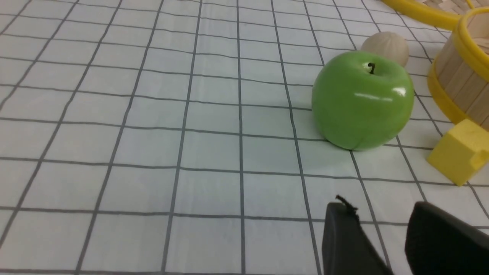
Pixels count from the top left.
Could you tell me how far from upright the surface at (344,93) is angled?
27°
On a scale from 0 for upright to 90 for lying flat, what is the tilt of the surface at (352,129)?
4°
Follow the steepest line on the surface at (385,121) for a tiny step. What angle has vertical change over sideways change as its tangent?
80°
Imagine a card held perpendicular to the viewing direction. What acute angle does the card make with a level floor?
46°
